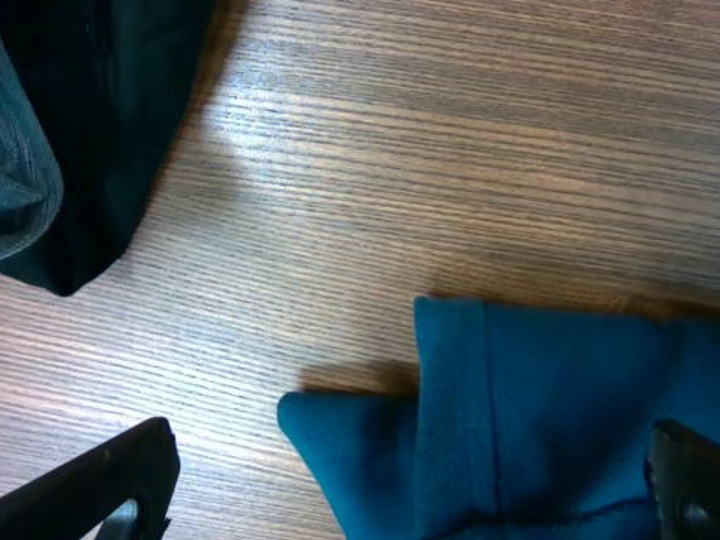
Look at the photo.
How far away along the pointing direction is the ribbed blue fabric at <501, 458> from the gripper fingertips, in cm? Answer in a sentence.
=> The forward distance from the fingertips along the gripper's axis to the ribbed blue fabric at <501, 458> is 3 cm.
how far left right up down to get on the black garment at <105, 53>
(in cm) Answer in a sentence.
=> The lateral and vertical move bringing the gripper in line with the black garment is 8 cm left and 7 cm up.
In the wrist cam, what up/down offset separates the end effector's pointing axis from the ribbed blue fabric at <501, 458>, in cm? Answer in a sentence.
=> From the hand camera's perspective, the ribbed blue fabric at <501, 458> is offset from the gripper centerline by 4 cm down.
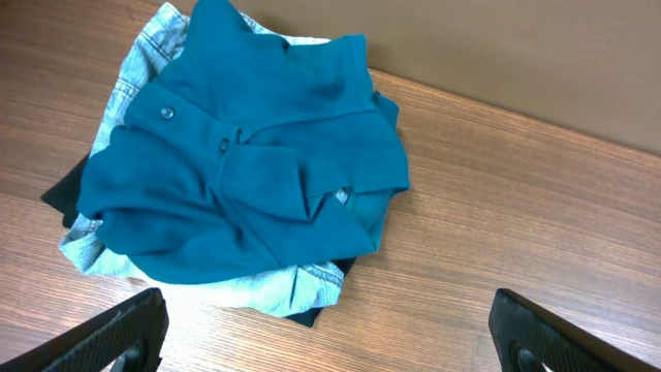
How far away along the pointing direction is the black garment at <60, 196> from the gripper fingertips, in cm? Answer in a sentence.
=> The forward distance from the fingertips along the gripper's axis to the black garment at <60, 196> is 23 cm.
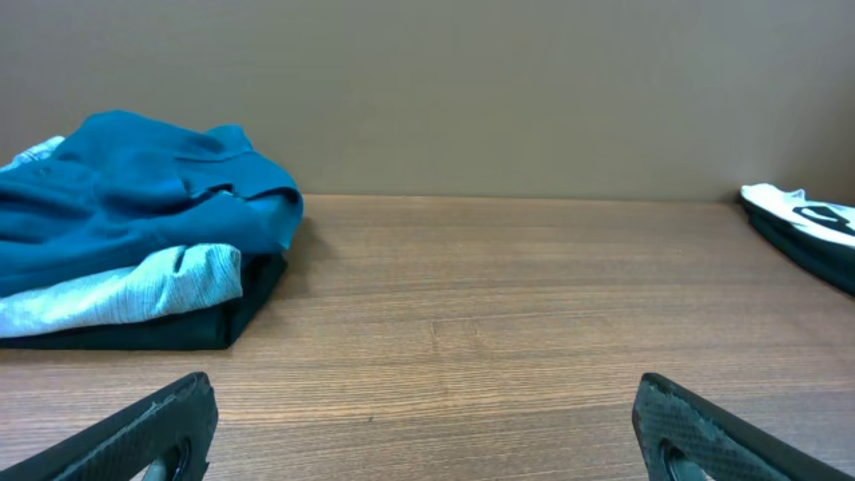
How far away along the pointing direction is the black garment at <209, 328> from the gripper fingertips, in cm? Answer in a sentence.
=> The forward distance from the fingertips along the gripper's axis to the black garment at <209, 328> is 19 cm.
